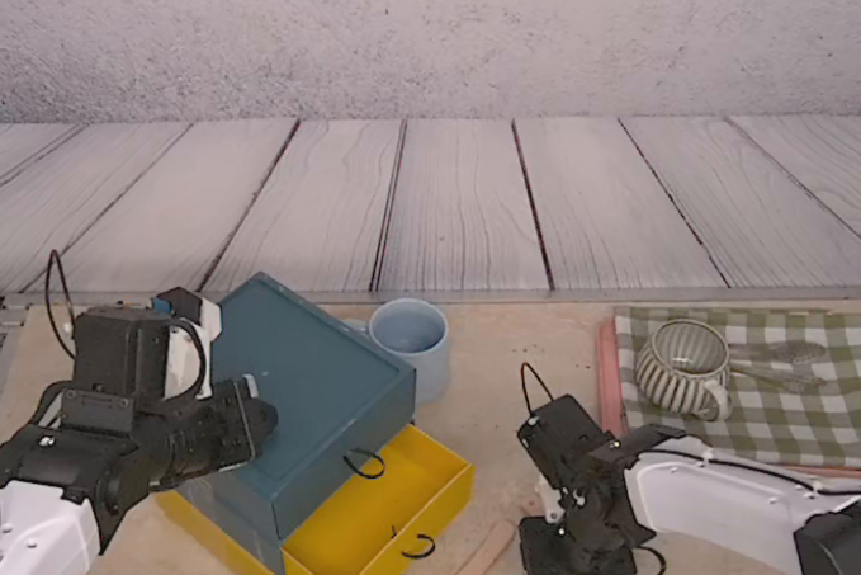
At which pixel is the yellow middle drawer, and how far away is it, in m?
(373, 545), 0.843 m
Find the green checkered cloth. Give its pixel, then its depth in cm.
(810, 385), 111.2 cm
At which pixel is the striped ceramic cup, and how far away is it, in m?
(684, 364), 1.144 m
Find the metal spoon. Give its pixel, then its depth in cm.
(800, 367), 115.3 cm
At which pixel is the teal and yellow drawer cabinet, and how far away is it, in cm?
(322, 515), 86.7 cm
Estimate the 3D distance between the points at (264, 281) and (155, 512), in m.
0.279
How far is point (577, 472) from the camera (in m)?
0.752
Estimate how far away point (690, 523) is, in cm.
66.0
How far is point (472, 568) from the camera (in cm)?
98.5
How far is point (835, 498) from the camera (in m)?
0.569
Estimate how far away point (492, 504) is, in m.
1.034
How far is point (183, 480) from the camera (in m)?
0.759
